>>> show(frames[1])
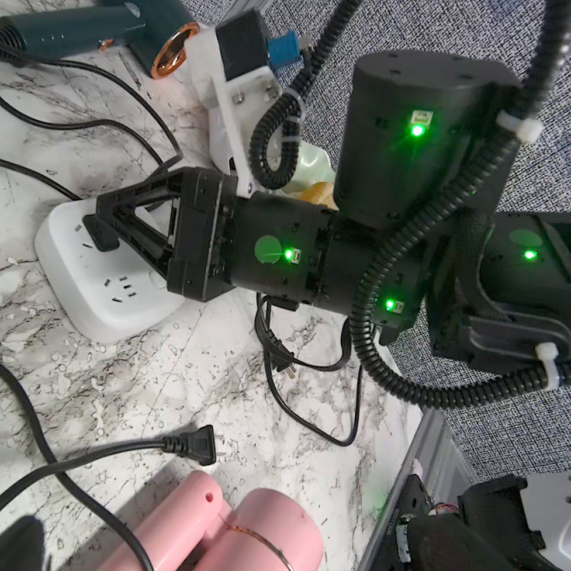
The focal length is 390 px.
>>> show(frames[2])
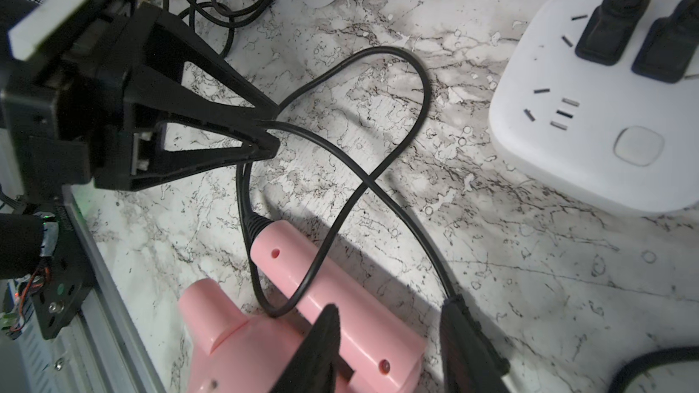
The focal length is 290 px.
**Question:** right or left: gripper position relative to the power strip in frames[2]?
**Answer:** Left.

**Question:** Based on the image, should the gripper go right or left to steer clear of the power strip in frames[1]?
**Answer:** Right.

